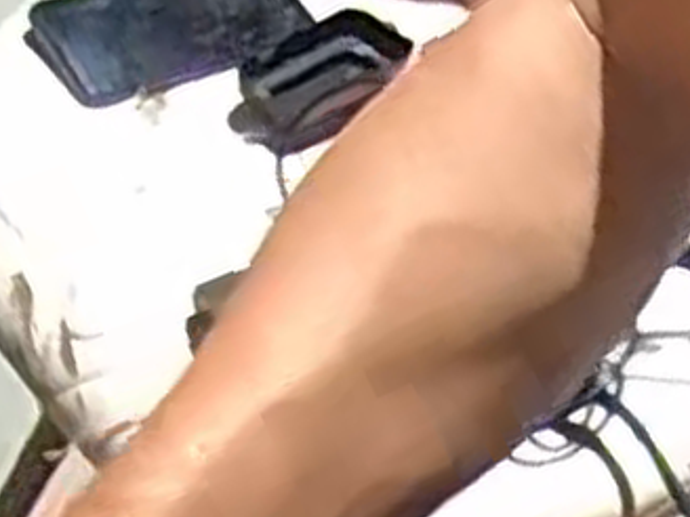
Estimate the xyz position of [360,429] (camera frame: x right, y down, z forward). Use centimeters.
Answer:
(0.3, 3.8, 35.3)

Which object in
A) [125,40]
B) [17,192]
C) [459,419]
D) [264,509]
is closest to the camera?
[264,509]

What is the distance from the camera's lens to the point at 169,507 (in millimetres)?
324

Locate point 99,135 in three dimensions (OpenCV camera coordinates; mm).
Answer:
(-133, -67, 840)

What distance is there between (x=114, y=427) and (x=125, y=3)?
285 mm

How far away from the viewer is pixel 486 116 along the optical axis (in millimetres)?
384

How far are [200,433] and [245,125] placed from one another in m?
0.507

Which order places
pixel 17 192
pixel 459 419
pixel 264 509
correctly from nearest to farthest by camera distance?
pixel 264 509, pixel 459 419, pixel 17 192

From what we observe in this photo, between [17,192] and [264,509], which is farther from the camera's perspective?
[17,192]

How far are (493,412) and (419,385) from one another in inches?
1.03

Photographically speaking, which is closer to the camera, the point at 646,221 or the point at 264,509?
the point at 264,509

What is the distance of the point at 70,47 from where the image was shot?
2.795 ft

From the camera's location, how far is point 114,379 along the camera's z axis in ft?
2.340

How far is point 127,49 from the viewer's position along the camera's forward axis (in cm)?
87.3

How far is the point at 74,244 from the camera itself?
2.554 feet

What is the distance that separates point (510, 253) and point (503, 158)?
0.077 feet

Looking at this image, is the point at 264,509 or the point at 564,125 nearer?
the point at 264,509

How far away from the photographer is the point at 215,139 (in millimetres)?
849

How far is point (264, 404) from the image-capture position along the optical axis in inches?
13.57

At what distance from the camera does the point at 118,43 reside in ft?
2.860

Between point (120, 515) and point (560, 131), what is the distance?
0.144 meters

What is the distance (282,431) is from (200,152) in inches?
20.21

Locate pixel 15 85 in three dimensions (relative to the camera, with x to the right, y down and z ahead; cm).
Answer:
(-17.7, -9.3, 83.4)
